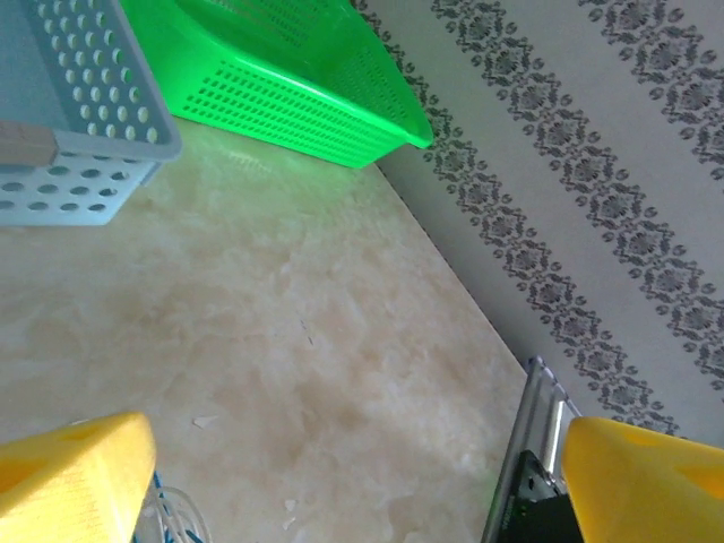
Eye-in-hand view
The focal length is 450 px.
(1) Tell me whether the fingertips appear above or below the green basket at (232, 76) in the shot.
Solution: below
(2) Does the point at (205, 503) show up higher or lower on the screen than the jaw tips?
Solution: lower
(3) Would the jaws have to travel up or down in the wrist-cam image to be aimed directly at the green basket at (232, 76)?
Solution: up
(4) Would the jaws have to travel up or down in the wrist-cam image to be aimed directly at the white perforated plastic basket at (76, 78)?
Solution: up
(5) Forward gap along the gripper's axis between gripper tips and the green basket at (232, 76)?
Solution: approximately 29.4cm
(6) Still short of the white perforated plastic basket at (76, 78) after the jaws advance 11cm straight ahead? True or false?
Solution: true
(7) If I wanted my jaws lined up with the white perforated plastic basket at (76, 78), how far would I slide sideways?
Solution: 18.1cm left
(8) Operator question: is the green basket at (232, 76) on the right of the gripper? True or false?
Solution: false
